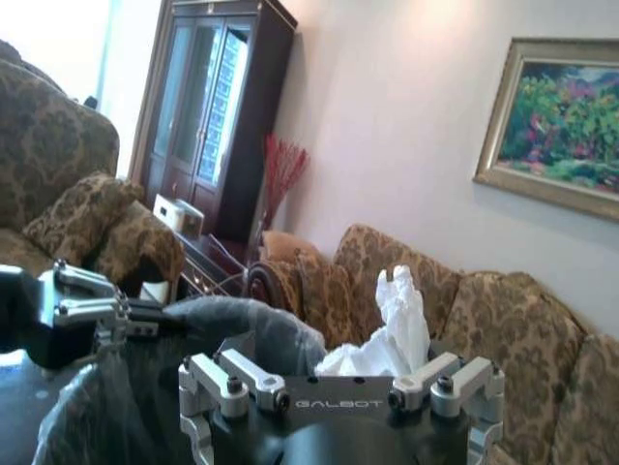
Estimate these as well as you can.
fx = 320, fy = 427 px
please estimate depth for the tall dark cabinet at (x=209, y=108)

About 2.92 m from the camera.

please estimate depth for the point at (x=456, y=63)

About 2.05 m from the camera.

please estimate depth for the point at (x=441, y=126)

About 2.07 m from the camera.

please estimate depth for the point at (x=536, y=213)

About 1.72 m from the camera.

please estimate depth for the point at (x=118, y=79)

About 3.51 m from the camera.

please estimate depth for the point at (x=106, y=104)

About 3.48 m from the camera.

